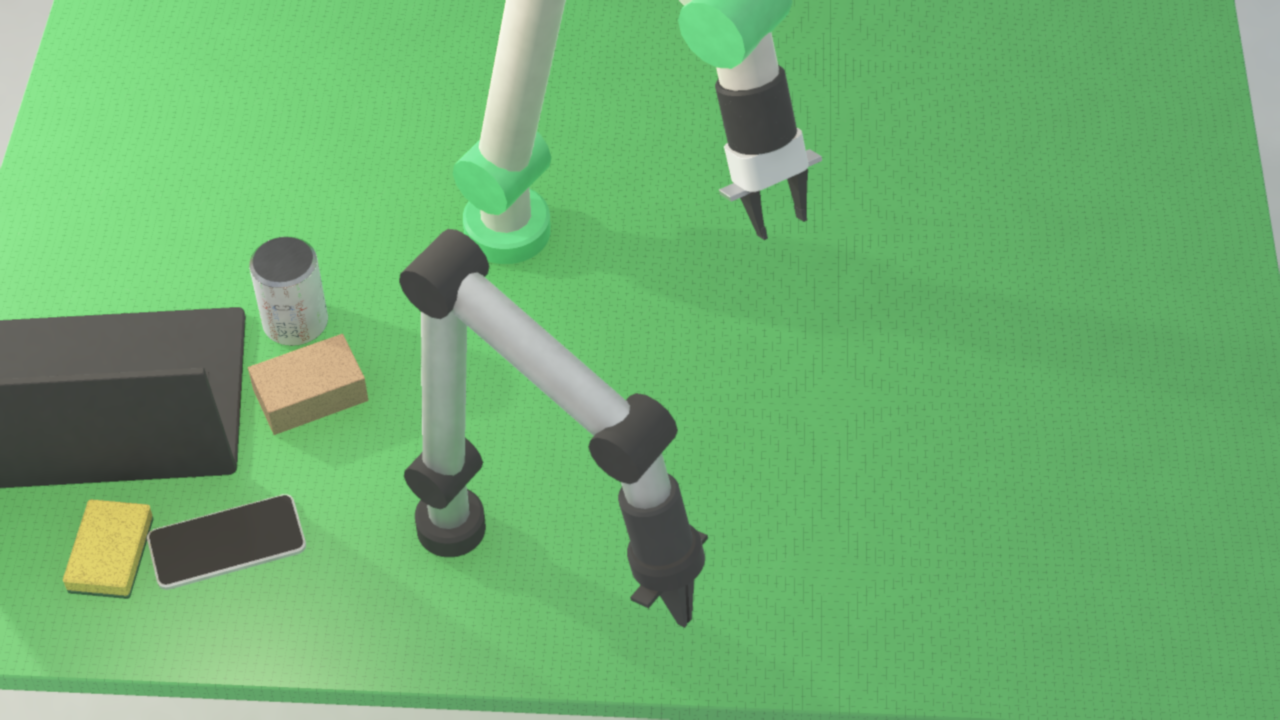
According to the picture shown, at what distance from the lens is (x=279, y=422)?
93.81 inches

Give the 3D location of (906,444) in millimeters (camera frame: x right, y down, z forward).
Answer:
(289, 92, 2384)

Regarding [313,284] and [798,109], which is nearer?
[313,284]

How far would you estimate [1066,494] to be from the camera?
2.342 metres

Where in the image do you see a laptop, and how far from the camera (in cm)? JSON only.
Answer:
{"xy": [120, 406], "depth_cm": 222.2}

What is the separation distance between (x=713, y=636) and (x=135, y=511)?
24.40 inches

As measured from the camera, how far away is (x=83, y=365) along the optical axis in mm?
2442

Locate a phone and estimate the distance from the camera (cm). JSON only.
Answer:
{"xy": [226, 541], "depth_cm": 230.1}

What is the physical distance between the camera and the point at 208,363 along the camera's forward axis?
8.014ft

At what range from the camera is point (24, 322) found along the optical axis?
2.480 m

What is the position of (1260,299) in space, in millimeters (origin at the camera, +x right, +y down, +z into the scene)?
(707, -69, 2506)

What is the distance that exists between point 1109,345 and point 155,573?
1.073m

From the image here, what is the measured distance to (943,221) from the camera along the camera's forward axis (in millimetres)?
2582

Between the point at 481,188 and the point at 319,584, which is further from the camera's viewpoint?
the point at 481,188

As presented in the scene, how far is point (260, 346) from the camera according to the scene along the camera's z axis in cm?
247.2

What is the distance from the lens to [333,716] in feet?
10.470

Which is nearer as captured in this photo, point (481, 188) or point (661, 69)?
point (481, 188)

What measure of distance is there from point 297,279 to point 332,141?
32.9 cm

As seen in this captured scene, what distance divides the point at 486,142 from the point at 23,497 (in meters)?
0.627
